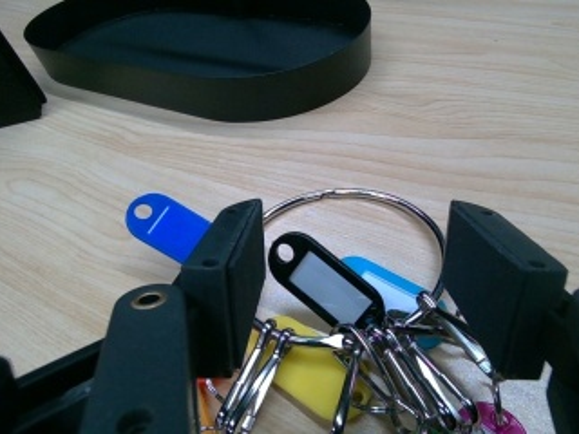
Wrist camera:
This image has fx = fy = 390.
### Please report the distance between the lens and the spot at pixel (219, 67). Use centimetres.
It's 29.9 cm away.

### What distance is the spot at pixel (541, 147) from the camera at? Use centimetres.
Approximately 19.0 cm.

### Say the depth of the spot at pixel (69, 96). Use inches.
It's roughly 11.8 in from the lens.

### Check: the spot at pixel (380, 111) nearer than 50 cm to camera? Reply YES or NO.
YES.

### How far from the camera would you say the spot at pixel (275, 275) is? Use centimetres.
Looks like 14.2 cm.

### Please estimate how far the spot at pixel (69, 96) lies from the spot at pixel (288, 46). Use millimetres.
~166 mm

